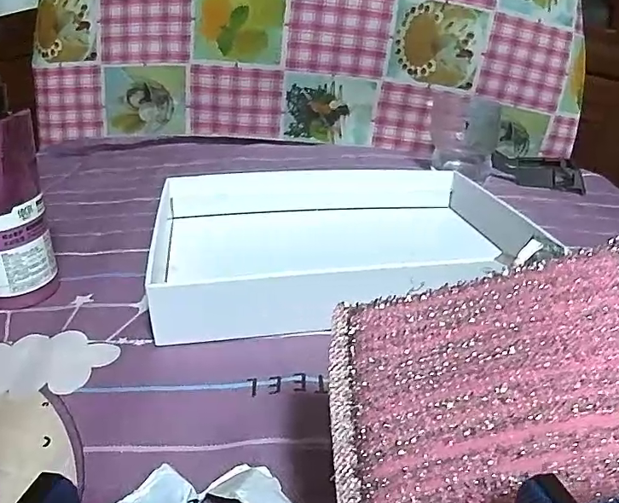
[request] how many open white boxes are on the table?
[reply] just one
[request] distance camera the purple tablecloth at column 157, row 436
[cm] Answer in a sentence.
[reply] From the viewpoint of this photo, the purple tablecloth at column 157, row 436 is 21.8 cm away.
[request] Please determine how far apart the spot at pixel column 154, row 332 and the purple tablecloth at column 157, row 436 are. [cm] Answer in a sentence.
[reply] The spot at pixel column 154, row 332 and the purple tablecloth at column 157, row 436 sit about 7.3 cm from each other.
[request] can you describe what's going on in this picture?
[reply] a table with a purple patterned cover holds an open white box, with a purplish bottle off to the left and a clear container near the back. a sparkly pink textured piece of material fills the lower right. behind it all hangs a checkered cloth with pink plaid and fruit or plant pictures.
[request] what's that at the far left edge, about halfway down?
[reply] it's a purplish bottle with a white label on it.
